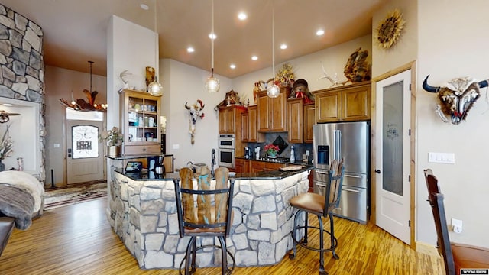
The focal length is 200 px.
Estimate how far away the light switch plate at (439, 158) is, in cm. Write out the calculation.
Opposite edges: (427, 157), (455, 158)
Actual size ≈ 33.1 cm
Apparent size = √((455 − 427)² + (158 − 157)²) = 28 px
Distance from the camera = focal length × actual size ÷ apparent size = 200 × 33.1 ÷ 28 = 236.4 cm
